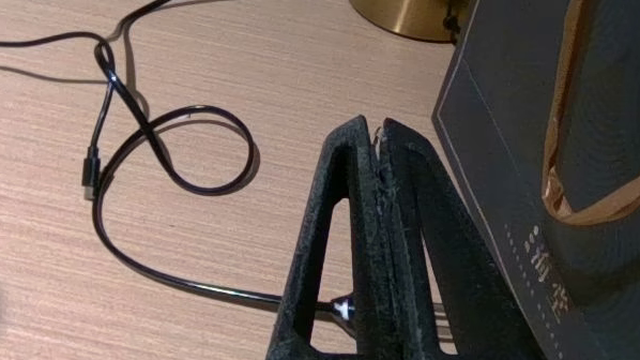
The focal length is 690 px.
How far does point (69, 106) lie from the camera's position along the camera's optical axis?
0.410 meters

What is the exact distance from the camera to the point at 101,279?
32.9 centimetres

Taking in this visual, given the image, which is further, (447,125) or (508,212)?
(447,125)

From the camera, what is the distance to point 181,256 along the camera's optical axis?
344 mm

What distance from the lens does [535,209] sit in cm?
32.4

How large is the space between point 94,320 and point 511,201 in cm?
20.4

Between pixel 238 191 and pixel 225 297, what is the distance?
0.069m

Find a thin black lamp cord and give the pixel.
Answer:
[176,141]

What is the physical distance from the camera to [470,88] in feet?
1.271

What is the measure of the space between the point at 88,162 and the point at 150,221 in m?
0.048

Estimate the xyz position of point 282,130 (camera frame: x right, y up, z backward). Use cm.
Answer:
(-2.3, 3.0, -42.1)

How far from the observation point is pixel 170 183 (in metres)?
0.377

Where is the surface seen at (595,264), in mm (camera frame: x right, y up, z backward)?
(111, -34, -281)

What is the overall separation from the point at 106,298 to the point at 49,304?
0.025 meters

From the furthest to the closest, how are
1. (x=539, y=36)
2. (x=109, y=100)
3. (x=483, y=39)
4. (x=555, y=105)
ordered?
(x=109, y=100) → (x=483, y=39) → (x=539, y=36) → (x=555, y=105)

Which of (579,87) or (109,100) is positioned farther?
(109,100)

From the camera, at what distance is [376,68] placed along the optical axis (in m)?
0.477

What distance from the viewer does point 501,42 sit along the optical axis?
13.72 inches
